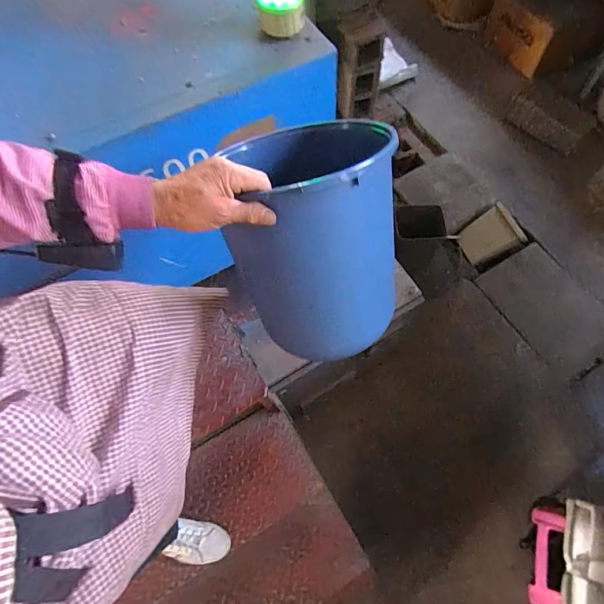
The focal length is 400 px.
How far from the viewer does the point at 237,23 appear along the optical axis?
761 mm

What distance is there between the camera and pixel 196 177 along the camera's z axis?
38.6cm

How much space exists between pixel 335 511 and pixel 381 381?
2.889 ft

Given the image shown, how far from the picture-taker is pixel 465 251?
2237 millimetres

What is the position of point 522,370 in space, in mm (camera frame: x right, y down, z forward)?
(1198, 364, 2062)

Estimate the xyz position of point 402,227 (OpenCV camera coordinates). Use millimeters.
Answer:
(527, -387, 2020)

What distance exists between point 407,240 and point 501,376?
0.91 metres

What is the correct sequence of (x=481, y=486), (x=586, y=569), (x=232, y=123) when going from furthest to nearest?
(x=481, y=486) → (x=586, y=569) → (x=232, y=123)

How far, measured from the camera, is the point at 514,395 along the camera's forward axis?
206.2cm

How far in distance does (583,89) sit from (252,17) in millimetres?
2328

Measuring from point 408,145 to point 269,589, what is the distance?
94.64 inches

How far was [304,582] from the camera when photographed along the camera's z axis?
1238mm

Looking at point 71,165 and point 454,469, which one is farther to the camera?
point 454,469

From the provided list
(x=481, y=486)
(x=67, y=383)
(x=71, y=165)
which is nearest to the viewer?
(x=71, y=165)

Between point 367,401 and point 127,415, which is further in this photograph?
point 367,401

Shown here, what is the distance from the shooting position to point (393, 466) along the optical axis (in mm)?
2053

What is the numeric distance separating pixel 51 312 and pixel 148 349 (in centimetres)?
11.5

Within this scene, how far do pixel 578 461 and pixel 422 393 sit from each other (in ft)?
2.59

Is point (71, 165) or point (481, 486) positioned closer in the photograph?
point (71, 165)

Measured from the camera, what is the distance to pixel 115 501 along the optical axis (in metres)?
0.41

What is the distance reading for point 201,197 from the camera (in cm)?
38.2

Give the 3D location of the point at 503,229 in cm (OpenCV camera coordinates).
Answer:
(112.1, -40.1, 211.8)

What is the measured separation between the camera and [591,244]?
7.251ft
